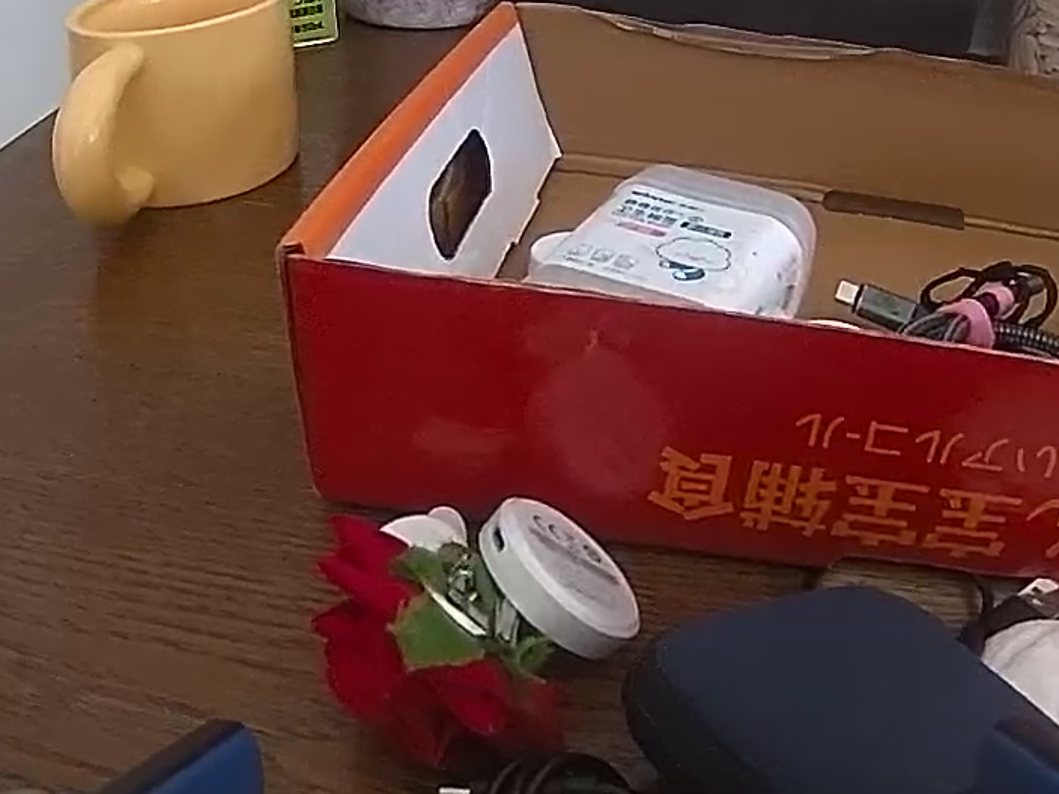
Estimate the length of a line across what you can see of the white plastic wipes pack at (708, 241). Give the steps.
Physical size ≈ 7.0 cm
Edge pixels: (581, 222), (813, 257)
Size in the image = √((813 - 581)² + (257 - 222)²) = 235 px
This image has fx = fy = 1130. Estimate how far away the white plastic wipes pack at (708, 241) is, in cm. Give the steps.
Distance = focal length · physical size / size in the image = 1130 · 7.0 / 235 = 33.7 cm
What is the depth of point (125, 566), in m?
0.265
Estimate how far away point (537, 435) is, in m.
0.257
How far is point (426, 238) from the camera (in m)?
0.316
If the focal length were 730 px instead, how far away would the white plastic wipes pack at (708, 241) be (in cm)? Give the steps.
Distance = focal length · physical size / size in the image = 730 · 7.0 / 235 = 21.7 cm
